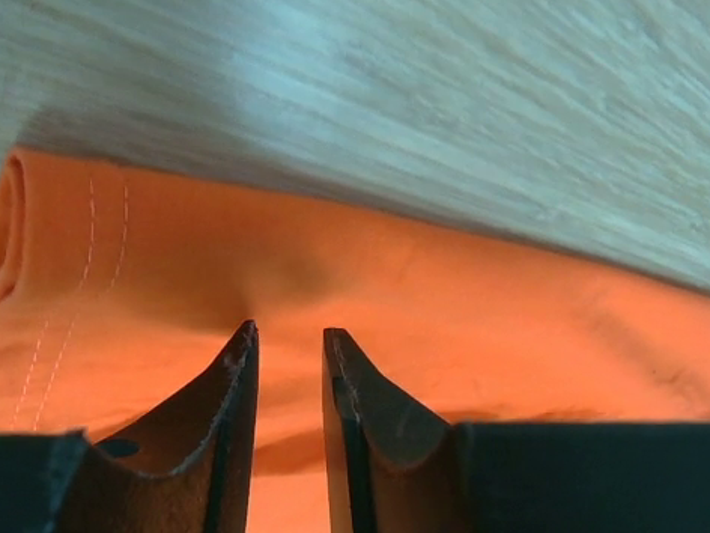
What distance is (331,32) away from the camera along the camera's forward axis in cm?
11.2

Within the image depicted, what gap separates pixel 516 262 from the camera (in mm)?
189

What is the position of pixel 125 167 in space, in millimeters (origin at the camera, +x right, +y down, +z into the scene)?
(-45, -19, 112)

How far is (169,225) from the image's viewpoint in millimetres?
122

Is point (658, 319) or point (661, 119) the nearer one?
point (661, 119)

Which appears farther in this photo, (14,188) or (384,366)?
(384,366)

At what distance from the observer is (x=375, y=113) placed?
0.425 ft

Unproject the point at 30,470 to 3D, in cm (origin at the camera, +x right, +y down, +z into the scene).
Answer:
(-1.8, 1.1, 3.1)

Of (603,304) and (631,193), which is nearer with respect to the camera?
(631,193)

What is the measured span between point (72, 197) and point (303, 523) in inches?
8.01

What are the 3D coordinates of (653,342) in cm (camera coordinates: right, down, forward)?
(13.1, 3.4, 27.1)

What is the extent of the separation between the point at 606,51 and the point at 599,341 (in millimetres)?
135

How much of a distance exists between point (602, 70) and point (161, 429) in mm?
132

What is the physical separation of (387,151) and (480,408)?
0.149 metres

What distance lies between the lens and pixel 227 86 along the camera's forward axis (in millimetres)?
111

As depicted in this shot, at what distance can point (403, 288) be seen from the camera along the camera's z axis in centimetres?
16.8

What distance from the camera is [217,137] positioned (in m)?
0.117

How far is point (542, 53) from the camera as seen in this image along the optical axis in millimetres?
137

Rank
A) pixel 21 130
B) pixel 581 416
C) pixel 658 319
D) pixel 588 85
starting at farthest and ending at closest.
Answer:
pixel 581 416, pixel 658 319, pixel 588 85, pixel 21 130

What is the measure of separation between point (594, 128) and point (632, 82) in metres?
0.014

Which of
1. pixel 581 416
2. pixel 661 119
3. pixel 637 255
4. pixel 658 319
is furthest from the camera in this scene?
pixel 581 416

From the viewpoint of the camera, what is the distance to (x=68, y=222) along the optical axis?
0.111 meters

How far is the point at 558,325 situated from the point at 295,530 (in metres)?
0.149
